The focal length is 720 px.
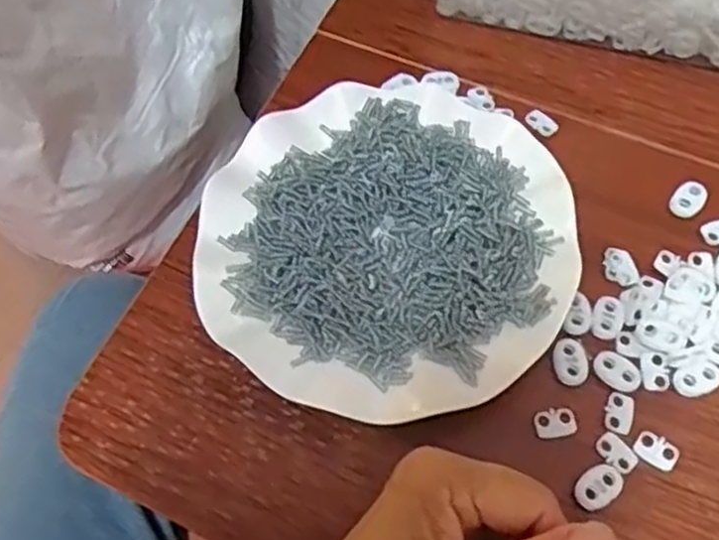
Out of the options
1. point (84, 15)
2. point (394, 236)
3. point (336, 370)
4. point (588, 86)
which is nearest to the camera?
point (336, 370)

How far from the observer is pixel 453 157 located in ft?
1.25

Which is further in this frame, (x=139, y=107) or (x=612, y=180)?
(x=139, y=107)

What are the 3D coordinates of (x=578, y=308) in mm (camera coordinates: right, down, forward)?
(108, 19, 354)

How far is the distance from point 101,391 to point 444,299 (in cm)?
17.4

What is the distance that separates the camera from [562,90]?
1.406 ft

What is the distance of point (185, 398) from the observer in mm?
349

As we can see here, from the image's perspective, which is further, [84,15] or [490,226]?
[84,15]

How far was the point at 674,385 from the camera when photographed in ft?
1.11

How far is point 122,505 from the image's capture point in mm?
421

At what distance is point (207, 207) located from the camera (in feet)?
1.20

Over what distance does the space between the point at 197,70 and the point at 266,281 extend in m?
0.46

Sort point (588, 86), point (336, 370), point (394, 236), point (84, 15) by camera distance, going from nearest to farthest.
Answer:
1. point (336, 370)
2. point (394, 236)
3. point (588, 86)
4. point (84, 15)

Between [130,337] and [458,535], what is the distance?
0.639 feet

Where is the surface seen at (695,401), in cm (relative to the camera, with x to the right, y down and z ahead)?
(15.7, 6.2, 33.6)

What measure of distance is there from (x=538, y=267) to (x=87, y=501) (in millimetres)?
285

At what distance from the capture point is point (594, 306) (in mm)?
355

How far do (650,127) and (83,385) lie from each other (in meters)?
0.34

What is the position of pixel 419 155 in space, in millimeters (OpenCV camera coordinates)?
(32, -61, 381)

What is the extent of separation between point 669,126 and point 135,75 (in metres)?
0.51

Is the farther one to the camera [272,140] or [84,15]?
[84,15]

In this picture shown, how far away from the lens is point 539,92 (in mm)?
428

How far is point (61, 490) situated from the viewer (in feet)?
1.36
